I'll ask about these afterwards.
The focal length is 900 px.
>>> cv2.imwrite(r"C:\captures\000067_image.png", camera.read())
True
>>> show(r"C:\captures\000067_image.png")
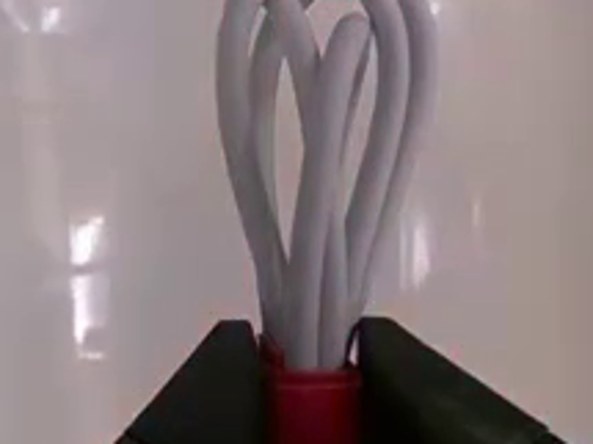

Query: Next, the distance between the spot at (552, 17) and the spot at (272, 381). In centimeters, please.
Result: 12.9 cm.
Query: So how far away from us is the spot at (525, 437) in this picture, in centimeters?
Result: 7.6 cm.
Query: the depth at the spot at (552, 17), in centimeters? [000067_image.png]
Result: 19.3 cm.
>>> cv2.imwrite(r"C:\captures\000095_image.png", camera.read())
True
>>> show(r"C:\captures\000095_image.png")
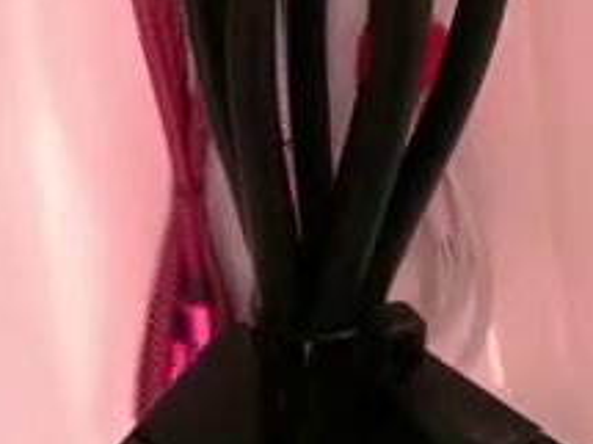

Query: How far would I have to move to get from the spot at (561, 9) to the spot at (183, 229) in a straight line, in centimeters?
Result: 10.1 cm.
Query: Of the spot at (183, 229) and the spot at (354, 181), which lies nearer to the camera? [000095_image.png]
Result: The spot at (354, 181).
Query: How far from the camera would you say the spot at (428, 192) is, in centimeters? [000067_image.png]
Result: 19.1 cm.
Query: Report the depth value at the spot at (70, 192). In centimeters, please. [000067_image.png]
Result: 18.0 cm.
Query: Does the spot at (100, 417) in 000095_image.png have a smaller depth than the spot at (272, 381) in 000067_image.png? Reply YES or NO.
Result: NO.
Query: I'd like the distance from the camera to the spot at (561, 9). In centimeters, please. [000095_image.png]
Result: 20.7 cm.
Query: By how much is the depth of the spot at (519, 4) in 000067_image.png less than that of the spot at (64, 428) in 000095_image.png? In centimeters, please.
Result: 3.9 cm.
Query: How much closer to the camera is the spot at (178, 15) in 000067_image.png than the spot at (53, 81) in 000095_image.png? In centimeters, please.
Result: 3.4 cm.
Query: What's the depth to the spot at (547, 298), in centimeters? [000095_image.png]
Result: 21.8 cm.
